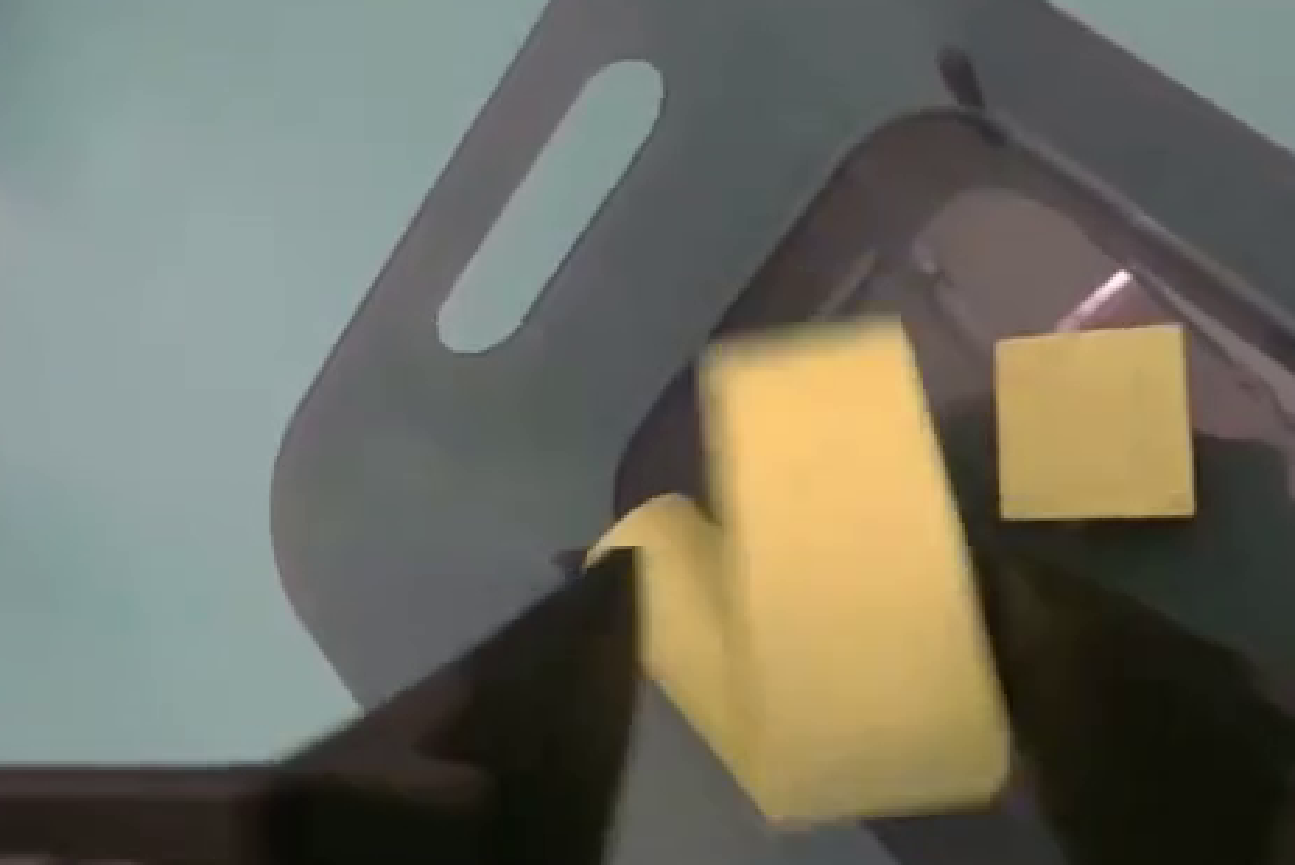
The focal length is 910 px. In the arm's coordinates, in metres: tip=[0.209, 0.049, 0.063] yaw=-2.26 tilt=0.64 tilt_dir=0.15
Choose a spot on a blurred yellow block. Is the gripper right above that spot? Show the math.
Blurred yellow block: at (848, 578)
Spot straight below the gripper: (812, 581)
Offset right in the image ≈ 0.006 m
Offset up in the image ≈ 0.001 m
Image right, in the arm's axes = (cos(yaw), sin(yaw)) = (cos(-2.26), sin(-2.26)) = (-0.636, -0.772)
Image up, in the arm's axes = (-sin(yaw), cos(yaw)) = (0.772, -0.636)
Move = offset right * image right + offset up * image up = 0.006 * (-0.636, -0.772) + 0.001 * (0.772, -0.636) = (-0.003, -0.005) m
Goal = tip + move = (0.209, 0.049) + (-0.003, -0.005) = (0.206, 0.044) m
Length of the move = sqrt((-0.003)^2 + (-0.005)^2) = 0.006 m
Lined up (within 0.02 m)? 0.006 < 0.02, so yes
